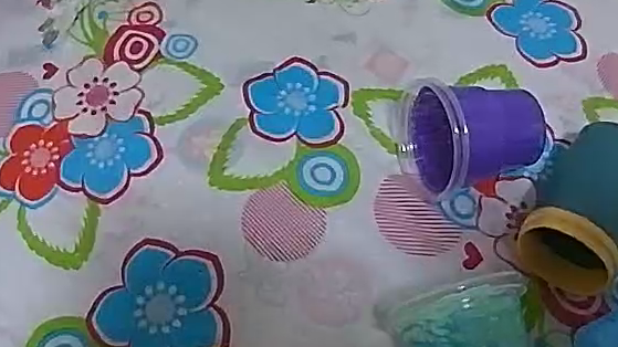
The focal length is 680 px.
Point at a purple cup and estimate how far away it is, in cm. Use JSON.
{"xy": [461, 136], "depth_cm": 38.8}
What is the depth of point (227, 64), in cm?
51.7
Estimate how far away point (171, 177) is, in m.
0.459
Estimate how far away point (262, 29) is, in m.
0.539
